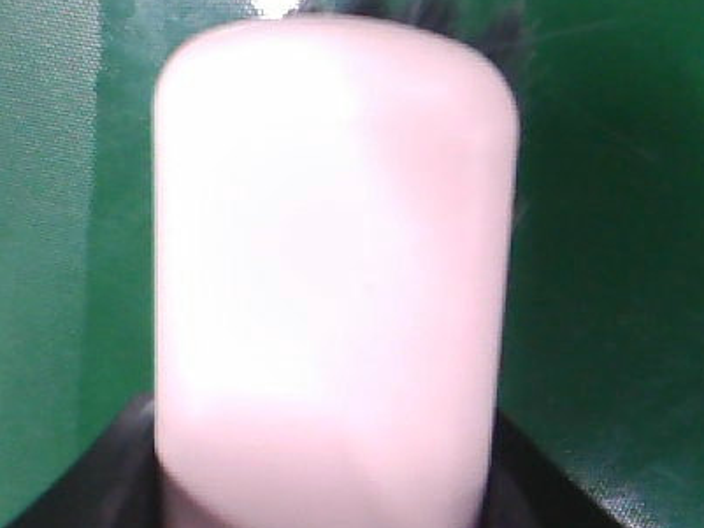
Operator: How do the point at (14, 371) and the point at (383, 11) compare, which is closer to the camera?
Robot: The point at (383, 11).
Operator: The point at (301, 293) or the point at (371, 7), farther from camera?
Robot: The point at (371, 7).
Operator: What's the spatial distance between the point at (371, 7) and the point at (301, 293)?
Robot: 0.121 m.
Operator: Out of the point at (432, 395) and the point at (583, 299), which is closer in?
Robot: The point at (432, 395).
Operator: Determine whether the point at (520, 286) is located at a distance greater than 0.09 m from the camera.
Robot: Yes.
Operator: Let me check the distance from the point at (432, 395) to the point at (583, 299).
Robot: 0.123 m.
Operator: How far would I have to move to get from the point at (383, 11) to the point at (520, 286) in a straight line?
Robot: 0.075 m.
